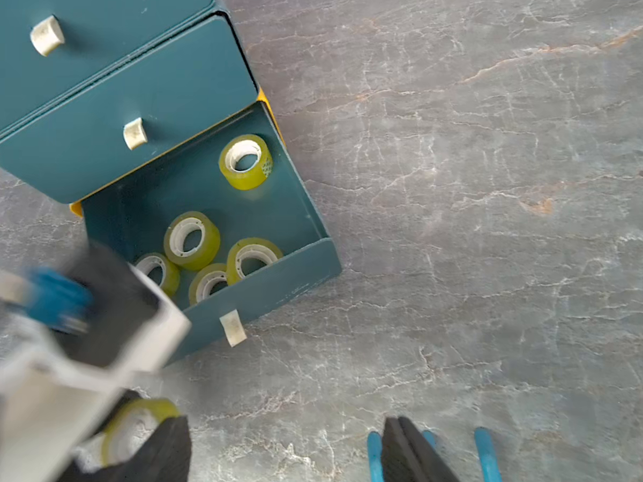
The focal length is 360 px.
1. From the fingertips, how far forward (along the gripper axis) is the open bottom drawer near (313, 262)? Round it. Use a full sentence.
To be level with the open bottom drawer near (313, 262), the gripper must still advance 16 centimetres.
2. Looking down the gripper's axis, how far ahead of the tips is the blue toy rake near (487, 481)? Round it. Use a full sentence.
Moving straight along its axis, the tool tip reaches the level of the blue toy rake near (487, 481) after 6 centimetres.
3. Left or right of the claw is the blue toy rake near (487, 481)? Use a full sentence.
Measured against the claw, the blue toy rake near (487, 481) lies right.
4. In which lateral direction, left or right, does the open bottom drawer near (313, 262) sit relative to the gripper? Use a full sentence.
For alignment with the open bottom drawer near (313, 262), the direction of travel is right.
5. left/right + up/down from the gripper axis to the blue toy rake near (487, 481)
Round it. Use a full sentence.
To line the gripper up with the blue toy rake near (487, 481) in its own frame, it should move 11 centimetres to the right and 12 centimetres down.
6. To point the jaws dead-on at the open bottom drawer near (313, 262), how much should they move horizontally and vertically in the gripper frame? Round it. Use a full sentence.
To line the gripper up with the open bottom drawer near (313, 262) in its own frame, it should move 2 centimetres to the right and 4 centimetres down.
